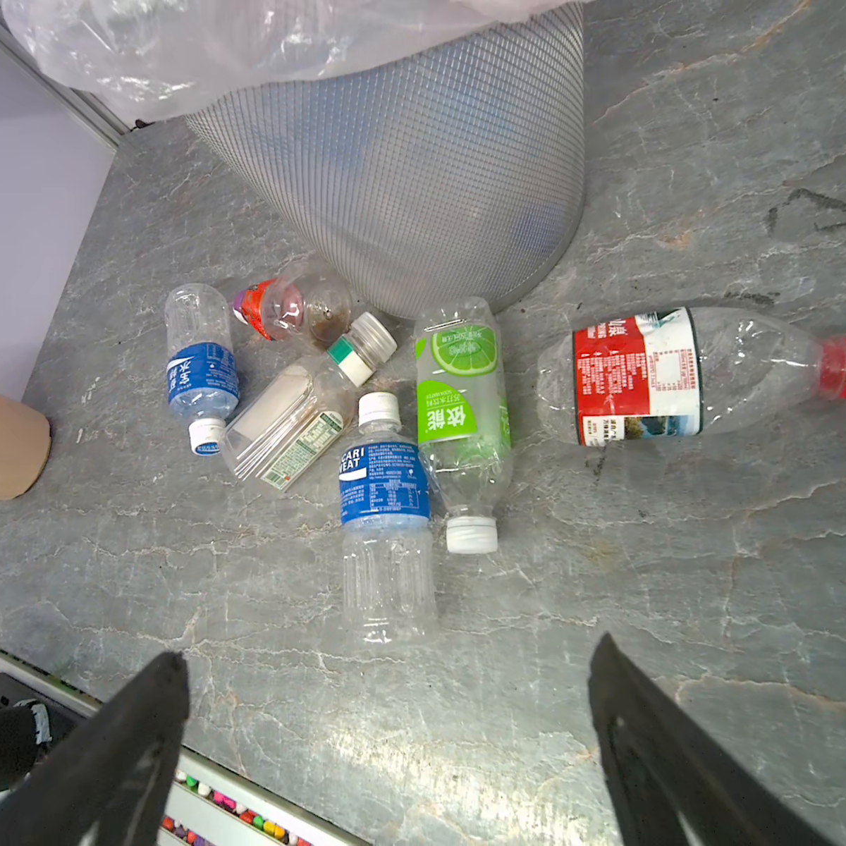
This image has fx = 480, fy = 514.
**Question:** Which direction should a lid resting on the white-capped blue bottle seen at [199, 371] be shifted in the image to cover the white cap seen at [472, 533] instead, right or left?
**Answer:** Right

**Question:** If the photo is revealed on screen with an upward wipe, which of the white cap seen at [472, 533] or the white-capped blue bottle seen at [199, 371] shows up first?
**Answer:** The white cap

**Question:** If a caption for this image read 'the white-capped blue bottle seen at [199, 371] is on the left, the white cap seen at [472, 533] is on the right', would the caption contain an error?
**Answer:** No

